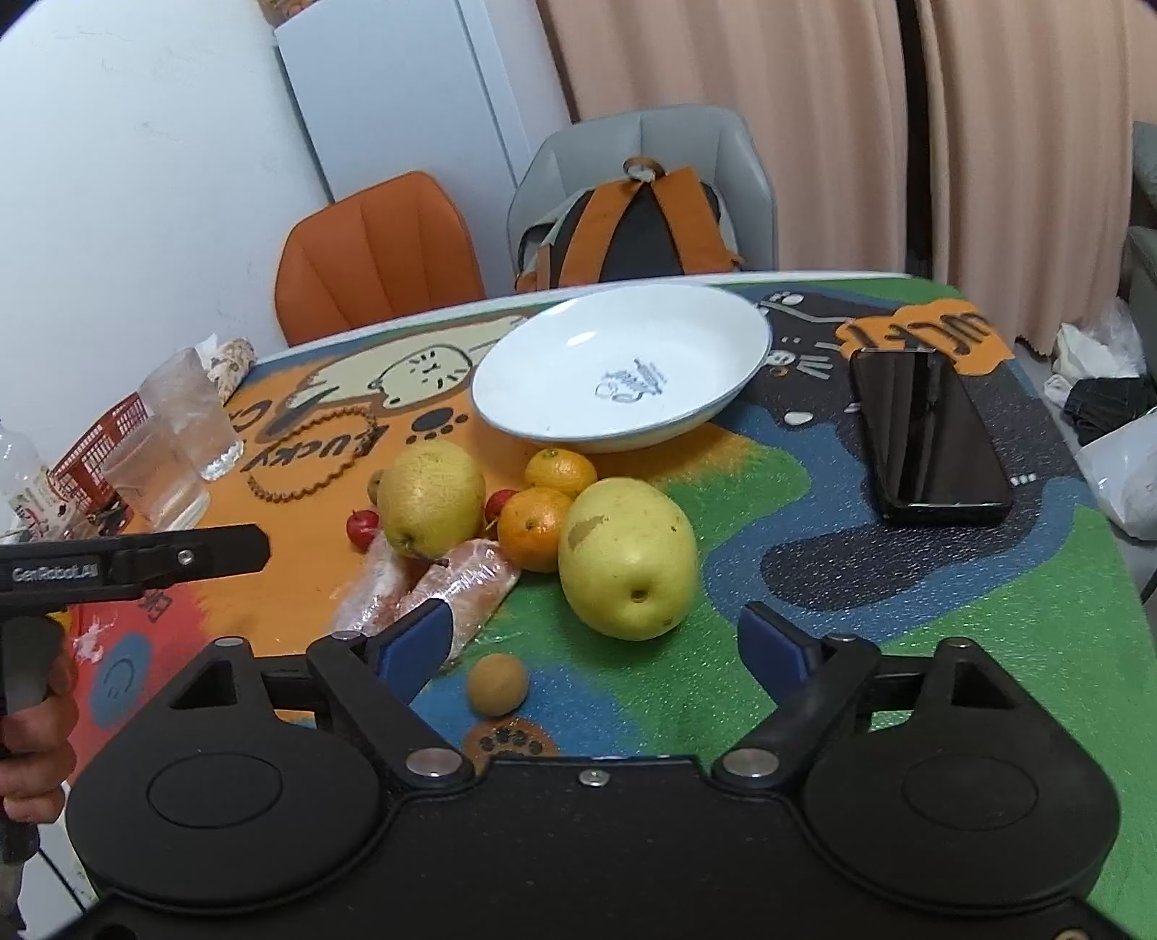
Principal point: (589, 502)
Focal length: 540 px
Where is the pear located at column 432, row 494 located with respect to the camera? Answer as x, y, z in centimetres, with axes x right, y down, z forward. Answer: (-8.2, 0.8, 26.6)
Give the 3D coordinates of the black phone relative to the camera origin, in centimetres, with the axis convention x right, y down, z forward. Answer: (18.2, -0.3, 24.3)
